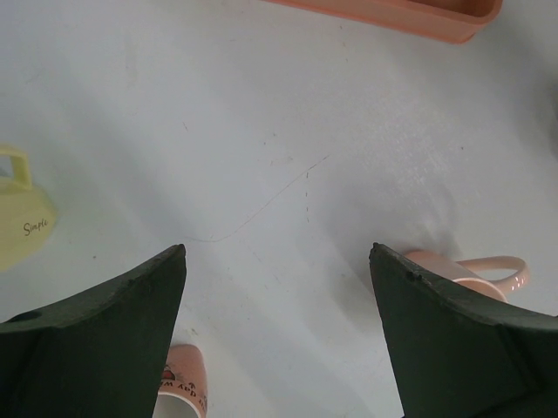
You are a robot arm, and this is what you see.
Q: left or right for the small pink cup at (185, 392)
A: Left
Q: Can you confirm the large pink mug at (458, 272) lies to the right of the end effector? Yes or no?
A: Yes
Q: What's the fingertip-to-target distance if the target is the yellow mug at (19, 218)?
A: 23.8 centimeters
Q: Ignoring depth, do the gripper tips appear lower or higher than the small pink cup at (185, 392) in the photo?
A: Higher
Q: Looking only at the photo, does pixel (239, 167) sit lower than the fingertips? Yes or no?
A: No
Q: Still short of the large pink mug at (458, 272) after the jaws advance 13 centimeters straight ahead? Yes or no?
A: No
